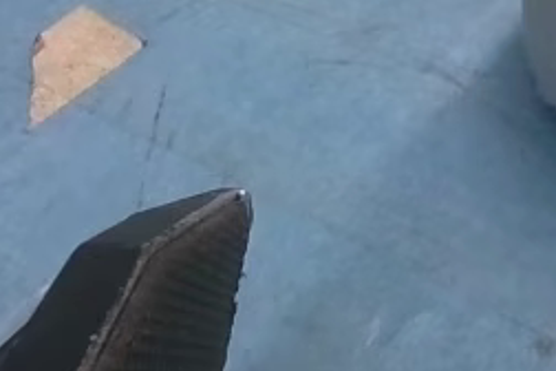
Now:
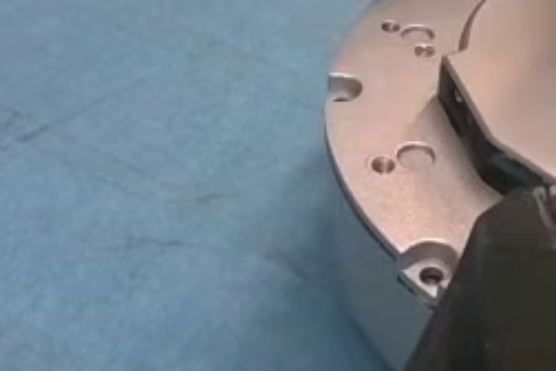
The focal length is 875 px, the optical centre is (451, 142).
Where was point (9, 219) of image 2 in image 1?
[209, 51]
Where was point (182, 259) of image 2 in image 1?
[352, 74]
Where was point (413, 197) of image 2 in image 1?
moved
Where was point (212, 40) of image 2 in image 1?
out of view
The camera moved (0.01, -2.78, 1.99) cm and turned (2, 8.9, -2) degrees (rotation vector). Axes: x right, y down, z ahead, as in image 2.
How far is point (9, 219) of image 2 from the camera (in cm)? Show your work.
Same point in image 1: (209, 51)
Lens distortion: small
Without the rotation = (209, 51) rotated by (-2, -8.9, 2) degrees = (59, 66)
Disparity in y = 66 − 219 = -153 px
Pixels from centre = 66 − 142 = -76 px
Depth = (focal length × move down − pixels from centre × move ahead) / disparity = (875 × (-2.78) − (-76) × 1.99) / (-153) = (-2432.5 − (-151.24)) / (-153) = -2281.26 / (-153) = 14.9 cm
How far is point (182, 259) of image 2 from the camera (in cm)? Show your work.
Same point in image 1: (352, 74)
Lens distortion: small
Without the rotation = (352, 74) rotated by (-2, -8.9, 2) degrees = (213, 97)
Disparity in y = 97 − 259 = -162 px
Pixels from centre = 97 − 142 = -45 px
Depth = (focal length × move down − pixels from centre × move ahead) / disparity = (875 × (-2.78) − (-45) × 1.99) / (-162) = (-2432.5 − (-89.55)) / (-162) = -2342.95 / (-162) = 14.5 cm
